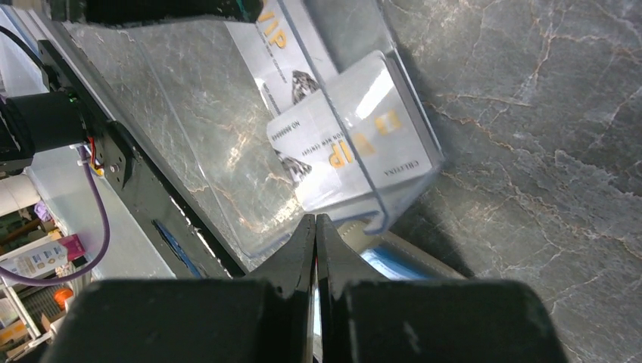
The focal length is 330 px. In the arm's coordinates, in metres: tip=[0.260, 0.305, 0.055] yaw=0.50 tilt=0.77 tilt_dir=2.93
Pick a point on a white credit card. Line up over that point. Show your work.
White credit card: at (315, 151)
Where the gripper would land: (361, 189)
Error right in the picture ≈ -0.034 m
Error up in the picture ≈ 0.015 m
Picture right, in the arm's axes = (cos(yaw), sin(yaw)) = (cos(0.50), sin(0.50)) = (0.878, 0.479)
Picture up, in the arm's axes = (-sin(yaw), cos(yaw)) = (-0.479, 0.878)
Move = error right * picture right + error up * picture up = -0.034 * (0.878, 0.479) + 0.015 * (-0.479, 0.878) = (-0.037, -0.003) m
Goal = tip + move = (0.260, 0.305) + (-0.037, -0.003) = (0.223, 0.302) m
Length of the move = sqrt((-0.037)^2 + (-0.003)^2) = 0.037 m
Already lined up (within 0.02 m)? 0.037 >= 0.02, so no
